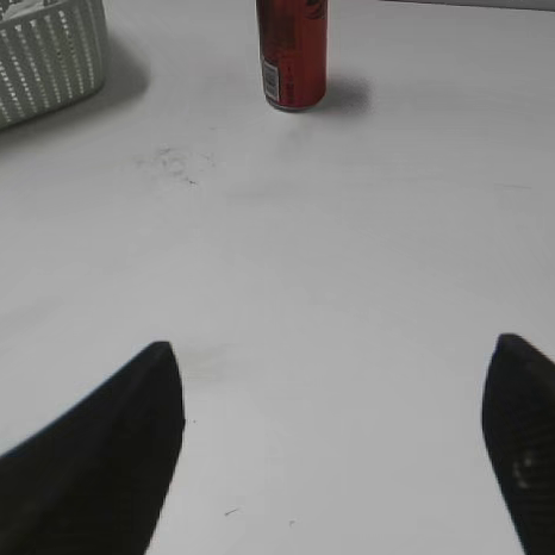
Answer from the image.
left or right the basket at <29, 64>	left
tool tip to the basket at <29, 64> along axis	37.6 cm
